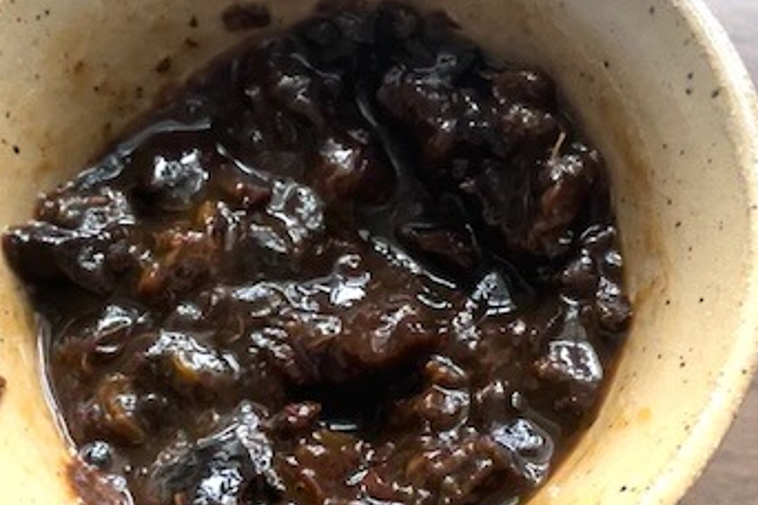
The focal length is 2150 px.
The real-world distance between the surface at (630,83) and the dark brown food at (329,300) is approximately 4.9 centimetres.
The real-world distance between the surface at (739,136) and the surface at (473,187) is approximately 4.4 centimetres.
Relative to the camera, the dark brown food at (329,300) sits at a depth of 28.8 centimetres.
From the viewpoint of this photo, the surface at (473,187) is 29.2 centimetres away.
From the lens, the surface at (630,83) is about 27.9 centimetres away.
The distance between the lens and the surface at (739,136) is 26.0 centimetres.
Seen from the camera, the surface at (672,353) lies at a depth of 26.3 centimetres.
